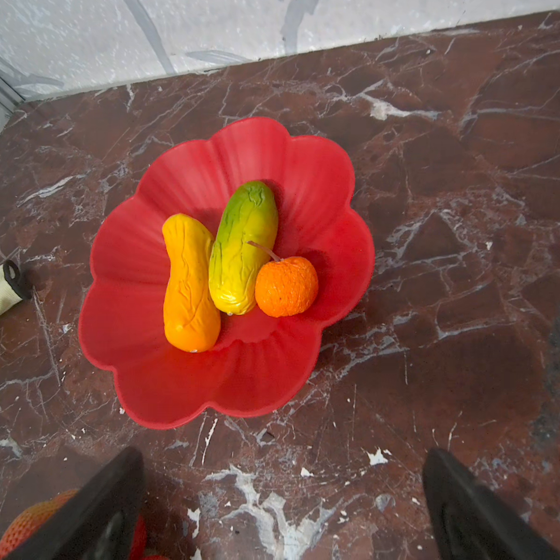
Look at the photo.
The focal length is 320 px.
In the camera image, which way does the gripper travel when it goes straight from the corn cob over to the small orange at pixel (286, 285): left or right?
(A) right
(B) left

A

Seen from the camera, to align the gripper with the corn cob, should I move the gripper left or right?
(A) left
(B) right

A

